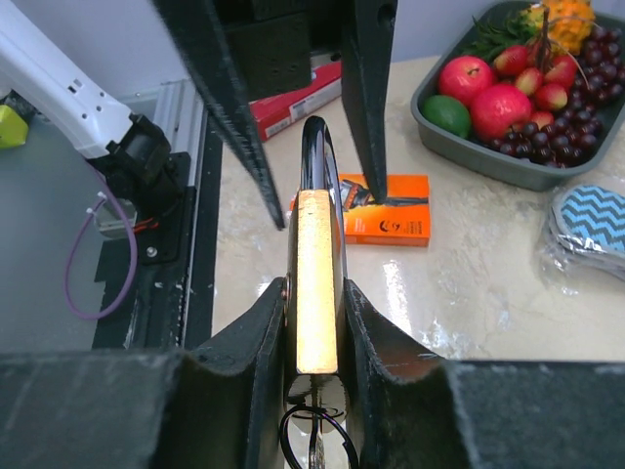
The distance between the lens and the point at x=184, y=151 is 62 cm.
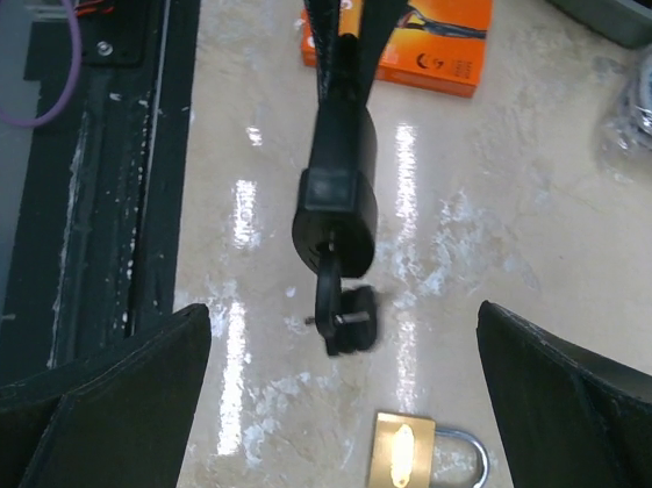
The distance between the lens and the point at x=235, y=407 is 40 cm.
